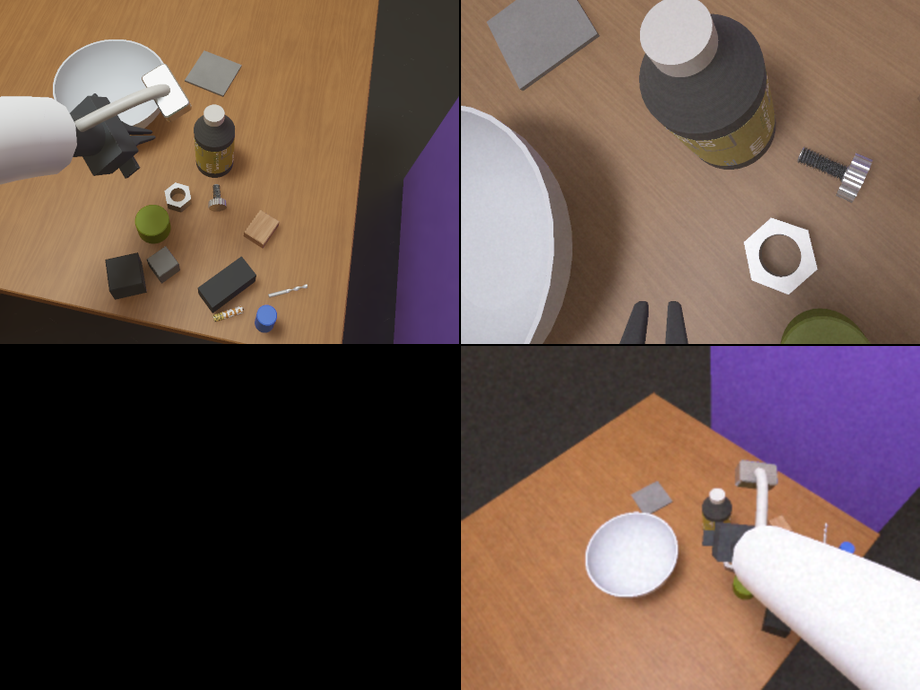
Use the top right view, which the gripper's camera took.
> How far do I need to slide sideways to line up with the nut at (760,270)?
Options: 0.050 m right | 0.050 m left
0.050 m right
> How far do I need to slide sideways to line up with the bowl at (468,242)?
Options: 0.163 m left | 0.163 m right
0.163 m left
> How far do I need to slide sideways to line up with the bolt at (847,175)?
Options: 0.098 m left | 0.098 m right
0.098 m right
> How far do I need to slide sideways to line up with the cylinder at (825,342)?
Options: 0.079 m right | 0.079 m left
0.079 m right
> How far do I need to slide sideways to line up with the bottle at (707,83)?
0.015 m right
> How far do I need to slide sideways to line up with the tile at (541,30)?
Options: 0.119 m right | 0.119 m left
0.119 m left
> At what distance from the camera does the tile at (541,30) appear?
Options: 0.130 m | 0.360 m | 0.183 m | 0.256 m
0.360 m
